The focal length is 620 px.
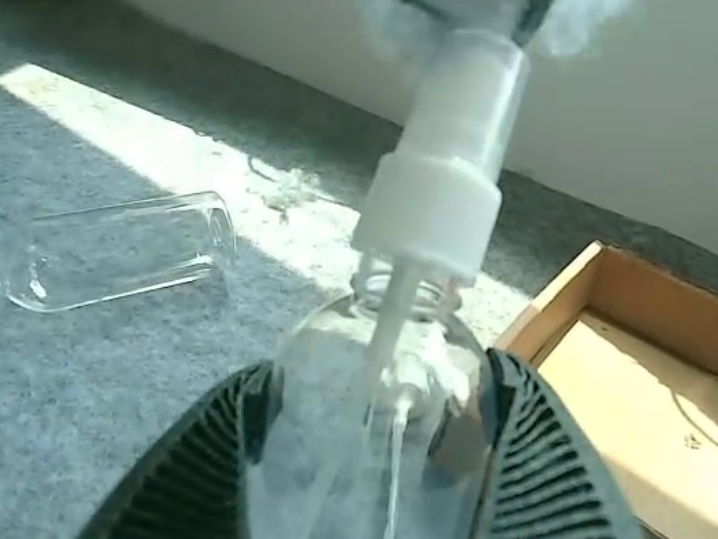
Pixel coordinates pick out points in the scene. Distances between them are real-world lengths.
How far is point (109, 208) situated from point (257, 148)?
0.120 metres

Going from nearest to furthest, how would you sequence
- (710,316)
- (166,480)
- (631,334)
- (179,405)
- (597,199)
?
(166,480) → (179,405) → (710,316) → (631,334) → (597,199)

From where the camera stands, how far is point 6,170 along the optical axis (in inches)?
14.82

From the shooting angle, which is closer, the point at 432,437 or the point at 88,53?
the point at 432,437

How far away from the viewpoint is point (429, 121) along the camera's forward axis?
100 mm

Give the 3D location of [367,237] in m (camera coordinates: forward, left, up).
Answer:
(0.103, -0.001, 0.005)

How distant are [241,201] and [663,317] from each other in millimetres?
249

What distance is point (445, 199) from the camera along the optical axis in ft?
0.321

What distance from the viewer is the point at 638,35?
383 millimetres

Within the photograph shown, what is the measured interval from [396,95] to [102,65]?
0.244 metres

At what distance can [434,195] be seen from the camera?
0.098 meters

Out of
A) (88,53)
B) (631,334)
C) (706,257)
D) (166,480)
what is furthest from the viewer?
(88,53)

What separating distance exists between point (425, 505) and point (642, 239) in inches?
14.24

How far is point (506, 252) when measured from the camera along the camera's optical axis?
380 mm

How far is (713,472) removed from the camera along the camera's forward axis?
260mm

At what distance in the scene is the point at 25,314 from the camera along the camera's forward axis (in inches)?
11.19

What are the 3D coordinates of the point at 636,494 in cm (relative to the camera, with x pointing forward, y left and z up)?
(24.6, -11.1, -9.0)

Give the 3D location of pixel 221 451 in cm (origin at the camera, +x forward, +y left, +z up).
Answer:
(9.5, 2.0, -2.7)

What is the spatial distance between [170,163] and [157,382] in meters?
0.192

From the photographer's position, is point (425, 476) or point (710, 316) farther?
point (710, 316)

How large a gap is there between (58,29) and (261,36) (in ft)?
0.604

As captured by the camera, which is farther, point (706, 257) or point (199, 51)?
point (199, 51)

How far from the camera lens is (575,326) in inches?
12.80
